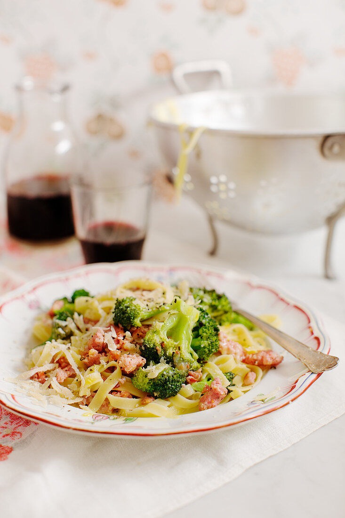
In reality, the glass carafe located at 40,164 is 8.4 cm wide.
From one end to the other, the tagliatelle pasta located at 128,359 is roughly 19.1 cm.
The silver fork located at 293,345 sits 57.1 cm from the camera.
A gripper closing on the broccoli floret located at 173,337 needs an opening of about 4.7 cm.
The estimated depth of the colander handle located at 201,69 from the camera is 95.3 cm.
